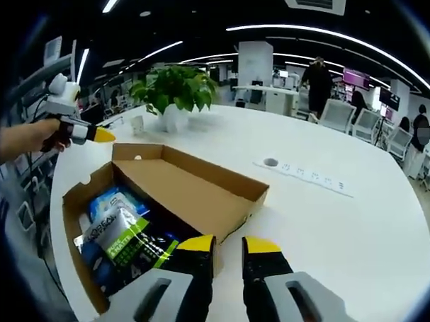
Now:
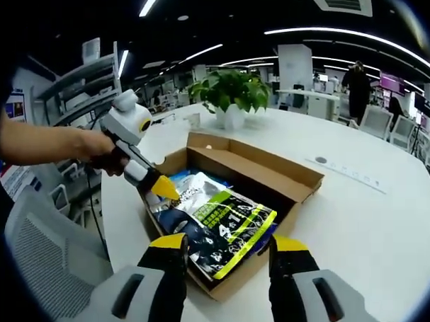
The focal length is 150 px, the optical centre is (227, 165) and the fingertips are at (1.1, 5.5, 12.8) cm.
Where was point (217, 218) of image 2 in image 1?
[128, 256]
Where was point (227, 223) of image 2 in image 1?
[139, 263]
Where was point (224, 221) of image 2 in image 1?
[135, 260]
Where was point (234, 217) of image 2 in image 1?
[144, 256]
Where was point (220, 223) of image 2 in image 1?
[132, 263]
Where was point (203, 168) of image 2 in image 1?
[129, 186]
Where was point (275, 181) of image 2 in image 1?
[209, 196]
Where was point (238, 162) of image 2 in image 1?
[166, 176]
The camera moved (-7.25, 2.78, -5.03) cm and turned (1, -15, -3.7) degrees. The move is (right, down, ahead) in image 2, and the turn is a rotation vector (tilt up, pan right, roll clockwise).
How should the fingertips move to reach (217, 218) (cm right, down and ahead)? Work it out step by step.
In image 1: (128, 256)
Lens distortion: too large to triangulate
Depth by eye ≈ 19.4 cm
Right of the camera ≈ -1.3 cm
Down from the camera ≈ 7.1 cm
Offset = (right, down, depth) - fingertips = (-1.3, 7.1, 19.4) - (1.1, 5.5, 12.8) = (-2.4, 1.6, 6.6) cm
Between the fingers? no
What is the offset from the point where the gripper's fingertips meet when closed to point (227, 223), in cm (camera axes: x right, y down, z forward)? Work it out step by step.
In image 1: (139, 263)
Lens distortion: too large to triangulate
Depth by eye ≈ 18.5 cm
Right of the camera ≈ 0.1 cm
Down from the camera ≈ 7.4 cm
Offset = (right, down, depth) - fingertips = (0.1, 7.4, 18.5) - (1.1, 5.5, 12.8) = (-1.0, 1.9, 5.7) cm
Between the fingers? no
